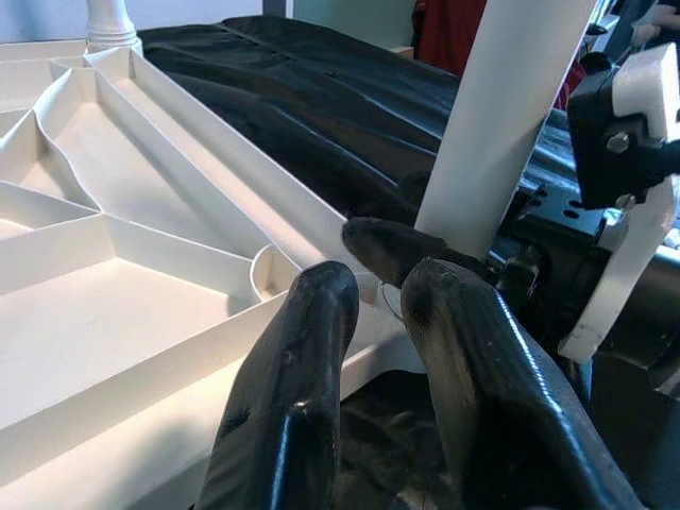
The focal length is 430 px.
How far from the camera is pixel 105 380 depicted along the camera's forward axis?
143 millimetres

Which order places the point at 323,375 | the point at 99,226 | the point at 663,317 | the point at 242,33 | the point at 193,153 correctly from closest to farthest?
the point at 323,375 → the point at 663,317 → the point at 99,226 → the point at 193,153 → the point at 242,33

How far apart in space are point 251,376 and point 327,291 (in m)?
0.022

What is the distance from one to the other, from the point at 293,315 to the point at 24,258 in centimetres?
19.1

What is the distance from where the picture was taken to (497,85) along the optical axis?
5.99 inches

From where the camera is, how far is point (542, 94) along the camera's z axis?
15.0 cm

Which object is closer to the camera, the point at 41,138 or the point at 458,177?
the point at 458,177

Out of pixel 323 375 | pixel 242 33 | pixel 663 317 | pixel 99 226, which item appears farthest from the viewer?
pixel 242 33

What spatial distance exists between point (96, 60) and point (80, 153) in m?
0.139

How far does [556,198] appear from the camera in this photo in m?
0.166

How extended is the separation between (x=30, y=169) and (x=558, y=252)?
1.018 feet

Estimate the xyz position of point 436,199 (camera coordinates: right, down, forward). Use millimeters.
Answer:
(40, -23, 182)

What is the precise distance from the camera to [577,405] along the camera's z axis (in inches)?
2.33

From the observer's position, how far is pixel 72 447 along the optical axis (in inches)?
5.78

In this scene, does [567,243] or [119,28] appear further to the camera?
[119,28]

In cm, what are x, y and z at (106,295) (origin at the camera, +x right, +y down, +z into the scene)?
(-11.6, 2.1, 21.1)

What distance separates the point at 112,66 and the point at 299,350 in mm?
443

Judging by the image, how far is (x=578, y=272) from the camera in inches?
5.80

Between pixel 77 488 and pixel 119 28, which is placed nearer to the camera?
pixel 77 488

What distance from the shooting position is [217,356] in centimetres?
17.6

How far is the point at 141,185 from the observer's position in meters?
0.296

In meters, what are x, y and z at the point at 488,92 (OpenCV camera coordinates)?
(0.053, -0.058, 0.155)

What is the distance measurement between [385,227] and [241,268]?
75 millimetres
